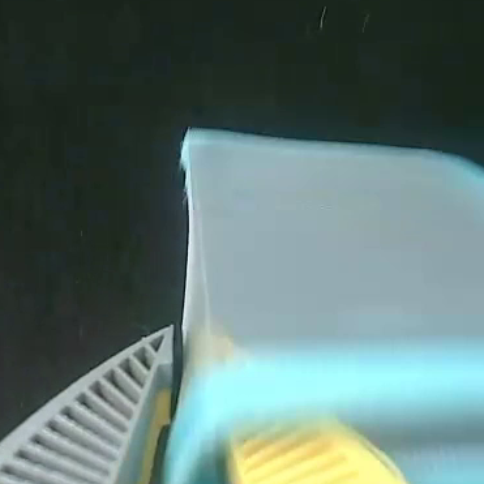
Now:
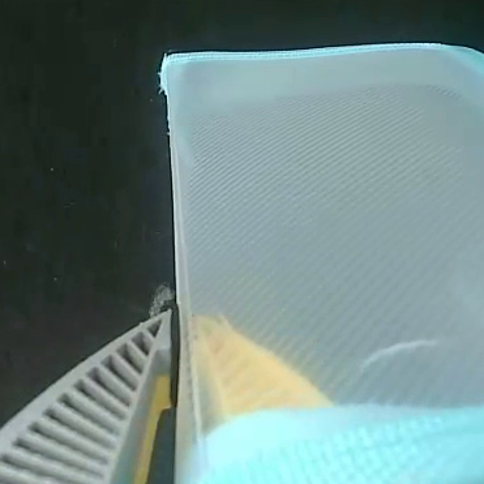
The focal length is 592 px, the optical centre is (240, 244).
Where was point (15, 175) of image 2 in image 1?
[48, 233]
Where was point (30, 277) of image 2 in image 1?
[61, 326]
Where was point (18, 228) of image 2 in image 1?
[51, 282]
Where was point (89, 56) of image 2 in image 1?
[116, 126]
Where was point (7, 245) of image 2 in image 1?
[40, 297]
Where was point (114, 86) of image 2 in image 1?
[139, 152]
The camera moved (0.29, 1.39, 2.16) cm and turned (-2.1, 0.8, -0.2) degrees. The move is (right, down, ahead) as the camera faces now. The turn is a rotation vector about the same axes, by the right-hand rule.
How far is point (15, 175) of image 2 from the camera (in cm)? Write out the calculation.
In image 1: (48, 233)
Lens distortion: small
With the camera's turn undone = (48, 233) rotated by (2.1, -0.8, 0.2) degrees = (39, 210)
Parallax in y = 210 - 175 = 35 px
Pixels from centre = 210 - 244 = -34 px
Depth = (focal length × move down - pixels from centre × move ahead) / parallax = (592 × 1.39 - (-34) × 2.16) / 35 = (822.88 - (-73.44)) / 35 = 896.32 / 35 = 25.6 cm
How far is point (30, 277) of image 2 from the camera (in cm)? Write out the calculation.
In image 1: (61, 326)
Lens distortion: small
With the camera's turn undone = (61, 326) rotated by (2.1, -0.8, 0.2) degrees = (52, 304)
Parallax in y = 304 - 277 = 27 px
Pixels from centre = 304 - 244 = 60 px
Depth = (focal length × move down - pixels from centre × move ahead) / parallax = (592 × 1.39 - 60 × 2.16) / 27 = (822.88 - 129.6) / 27 = 693.28 / 27 = 25.7 cm
